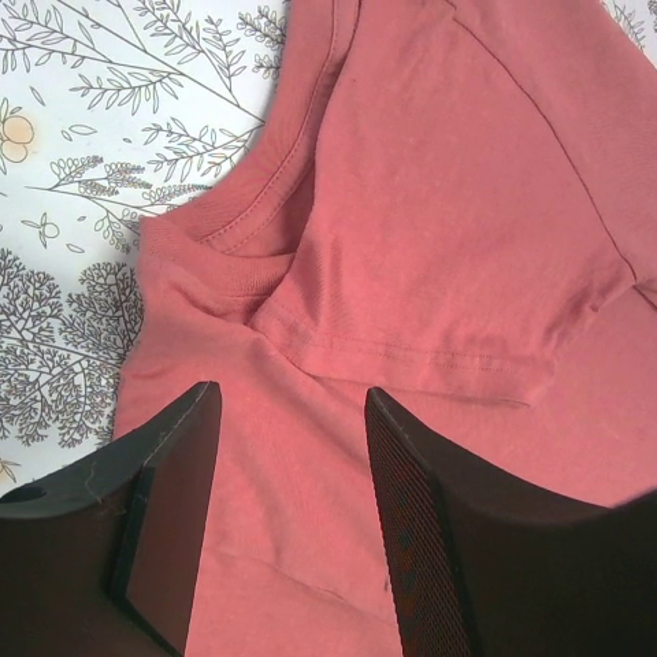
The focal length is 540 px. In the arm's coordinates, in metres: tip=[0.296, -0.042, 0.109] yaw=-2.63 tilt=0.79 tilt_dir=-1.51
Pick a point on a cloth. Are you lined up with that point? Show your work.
Cloth: at (509, 259)
Going straight down, the gripper lands at: (213, 345)
Error right in the picture ~ 0.160 m
Error up in the picture ~ 0.032 m
Picture right, in the arm's axes = (cos(yaw), sin(yaw)) = (cos(-2.63), sin(-2.63)) = (-0.872, -0.490)
Picture up, in the arm's axes = (-sin(yaw), cos(yaw)) = (0.490, -0.872)
Move = error right * picture right + error up * picture up = 0.160 * (-0.872, -0.490) + 0.032 * (0.490, -0.872) = (-0.124, -0.106) m
Target = tip + move = (0.296, -0.042) + (-0.124, -0.106) = (0.172, -0.148) m
Distance to move = sqrt((-0.124)**2 + (-0.106)**2) = 0.163 m
Lined up (within 0.02 m)? 0.163 >= 0.02, so no
